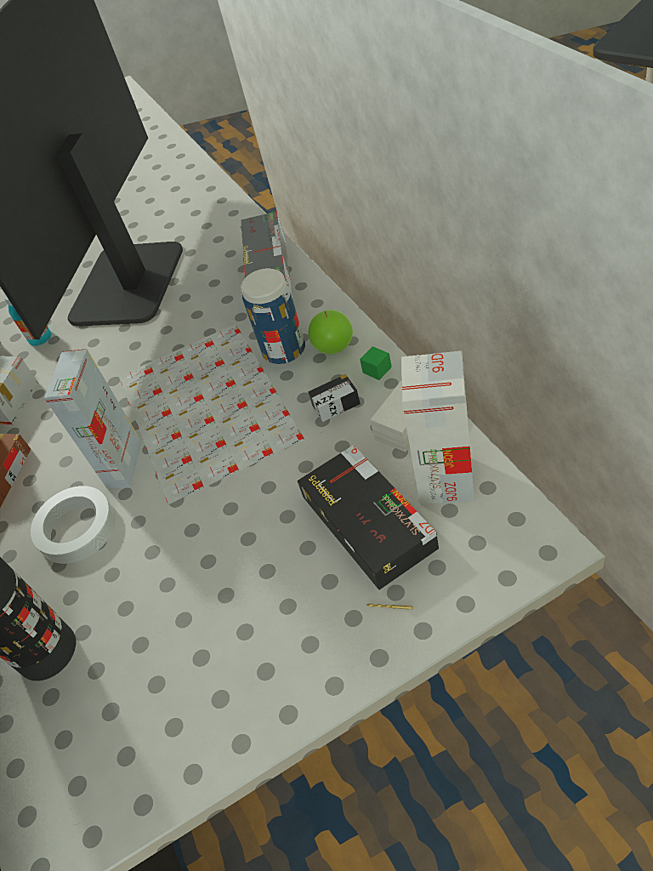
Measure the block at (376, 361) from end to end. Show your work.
Actual size: about 4.4 cm
Edge pixels: (365, 374), (385, 352)
Apparent size = sqrt((385 - 365)^2 + (374 - 352)^2) = 30 px
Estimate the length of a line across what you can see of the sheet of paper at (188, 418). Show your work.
Actual size: about 20.9 cm
Edge pixels: (143, 440), (269, 382)
Apparent size = sqrt((269 - 143)^2 + (440 - 382)^2) = 139 px
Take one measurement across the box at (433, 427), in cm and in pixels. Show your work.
Actual size: about 6.8 cm
Edge pixels: (407, 430), (468, 425)
Apparent size = sqrt((468 - 407)^2 + (430 - 425)^2) = 61 px
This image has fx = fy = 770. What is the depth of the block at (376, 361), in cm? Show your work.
Distance = focal length * actual size / apparent size = 770 * 4.4 / 30 = 112.9 cm
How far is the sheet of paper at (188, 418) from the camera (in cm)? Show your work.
Distance = focal length * actual size / apparent size = 770 * 20.9 / 139 = 115.8 cm
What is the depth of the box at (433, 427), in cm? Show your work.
Distance = focal length * actual size / apparent size = 770 * 6.8 / 61 = 85.8 cm
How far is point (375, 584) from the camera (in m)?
0.916
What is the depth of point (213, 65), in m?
3.188
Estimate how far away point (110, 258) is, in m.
1.333
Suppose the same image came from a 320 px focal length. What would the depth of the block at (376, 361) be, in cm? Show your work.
Distance = focal length * actual size / apparent size = 320 * 4.4 / 30 = 46.9 cm
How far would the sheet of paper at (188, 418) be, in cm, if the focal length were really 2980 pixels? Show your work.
Distance = focal length * actual size / apparent size = 2980 * 20.9 / 139 = 448.1 cm
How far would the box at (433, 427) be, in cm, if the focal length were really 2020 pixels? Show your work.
Distance = focal length * actual size / apparent size = 2020 * 6.8 / 61 = 225.2 cm
